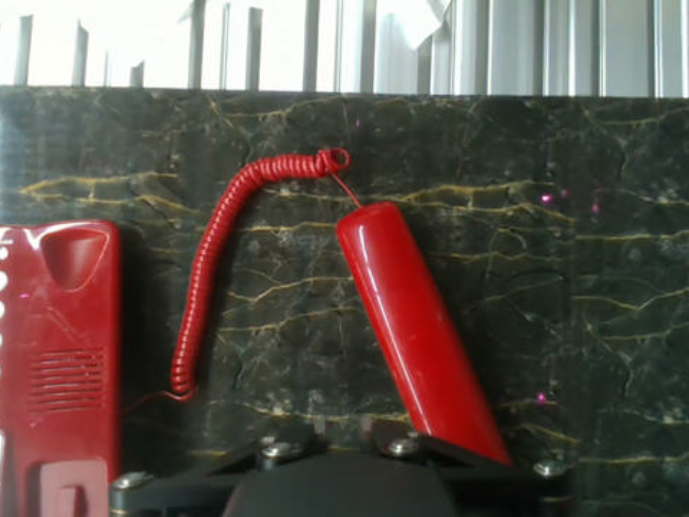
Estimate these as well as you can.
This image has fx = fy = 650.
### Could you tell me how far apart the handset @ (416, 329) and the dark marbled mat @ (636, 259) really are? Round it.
They're about 16 cm apart.

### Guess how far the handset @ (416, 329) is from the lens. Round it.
39 cm or so.

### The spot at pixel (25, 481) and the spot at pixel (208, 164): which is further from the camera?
The spot at pixel (208, 164) is farther.

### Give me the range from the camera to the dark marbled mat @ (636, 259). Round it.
It's roughly 43 cm from the lens.

